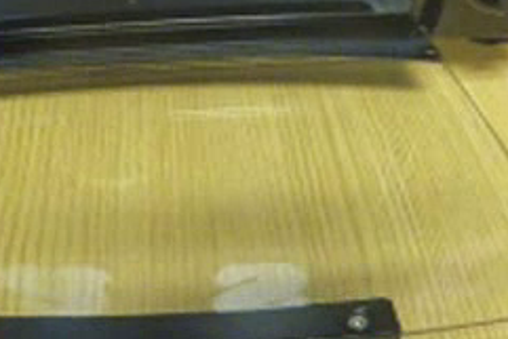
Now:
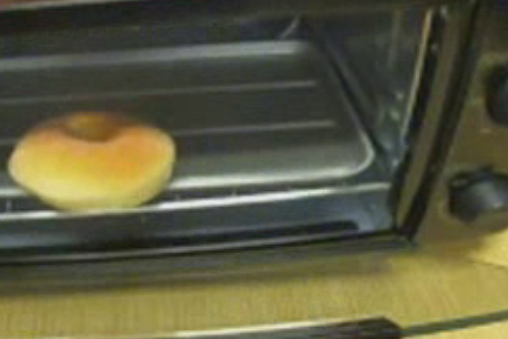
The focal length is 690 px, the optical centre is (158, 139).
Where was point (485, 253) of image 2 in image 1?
out of view
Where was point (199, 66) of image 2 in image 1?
out of view
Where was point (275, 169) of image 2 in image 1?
out of view
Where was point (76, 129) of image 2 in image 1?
out of view
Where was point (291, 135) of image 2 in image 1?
out of view
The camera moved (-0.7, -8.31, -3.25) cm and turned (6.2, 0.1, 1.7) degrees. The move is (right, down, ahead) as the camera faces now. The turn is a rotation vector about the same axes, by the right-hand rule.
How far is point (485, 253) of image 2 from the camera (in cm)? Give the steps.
In image 1: out of view, so can't triangulate
Depth by eye ≈ 33.7 cm
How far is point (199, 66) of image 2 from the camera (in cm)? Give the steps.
In image 1: out of view, so can't triangulate
Depth by eye ≈ 41.6 cm
